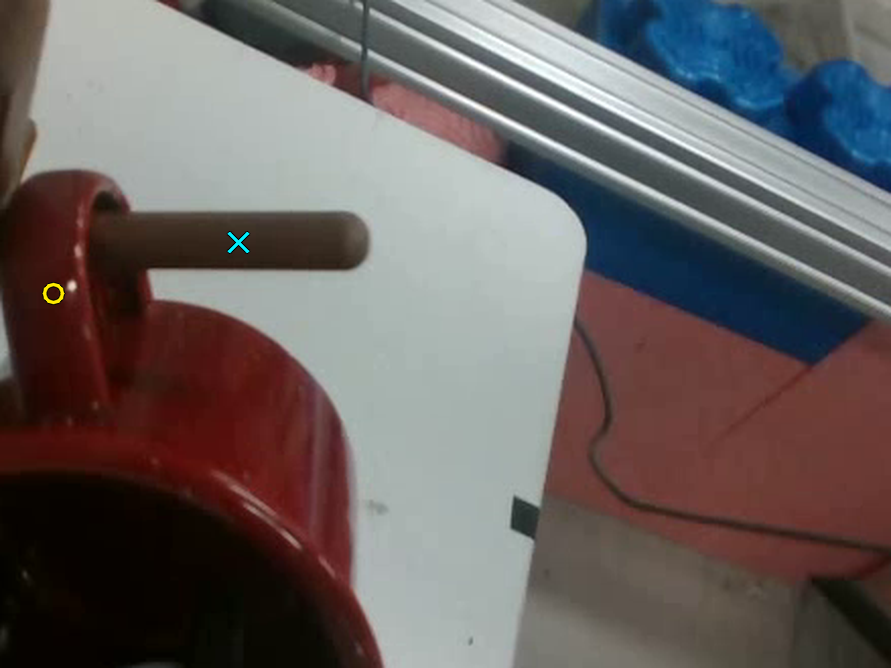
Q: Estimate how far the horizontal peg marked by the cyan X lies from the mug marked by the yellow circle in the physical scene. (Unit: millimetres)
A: 31
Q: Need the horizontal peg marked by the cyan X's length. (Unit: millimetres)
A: 46
